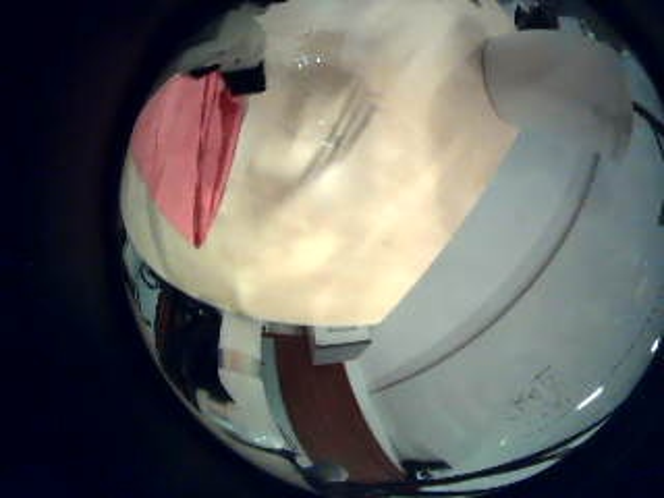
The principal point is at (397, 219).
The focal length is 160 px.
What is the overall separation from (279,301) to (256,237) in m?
0.138

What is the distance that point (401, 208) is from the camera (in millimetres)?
216

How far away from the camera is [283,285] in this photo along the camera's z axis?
0.639ft

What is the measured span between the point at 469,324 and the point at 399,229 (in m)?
0.662

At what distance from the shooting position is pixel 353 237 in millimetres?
208

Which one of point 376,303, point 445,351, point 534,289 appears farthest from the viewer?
point 445,351

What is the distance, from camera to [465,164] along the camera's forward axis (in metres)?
0.226

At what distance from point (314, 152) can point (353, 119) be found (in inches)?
2.03

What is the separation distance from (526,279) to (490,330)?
0.262 meters

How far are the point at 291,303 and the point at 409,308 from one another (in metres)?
0.785

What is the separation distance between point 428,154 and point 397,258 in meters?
0.174

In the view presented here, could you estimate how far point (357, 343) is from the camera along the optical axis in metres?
0.843

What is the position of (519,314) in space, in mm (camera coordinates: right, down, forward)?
(474, 370, 443)

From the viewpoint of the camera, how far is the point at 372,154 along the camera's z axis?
6.42 inches

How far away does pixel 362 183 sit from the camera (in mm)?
175

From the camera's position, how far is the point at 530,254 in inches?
19.13

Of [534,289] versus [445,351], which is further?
[445,351]

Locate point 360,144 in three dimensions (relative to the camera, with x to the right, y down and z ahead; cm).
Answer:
(-4.0, -7.9, 15.2)

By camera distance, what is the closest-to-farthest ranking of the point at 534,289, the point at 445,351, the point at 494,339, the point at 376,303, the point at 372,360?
the point at 376,303 → the point at 534,289 → the point at 494,339 → the point at 445,351 → the point at 372,360

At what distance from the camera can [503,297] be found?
51.8cm

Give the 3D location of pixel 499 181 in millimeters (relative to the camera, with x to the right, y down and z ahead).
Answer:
(478, -179, 647)

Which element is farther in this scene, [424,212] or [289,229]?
[424,212]
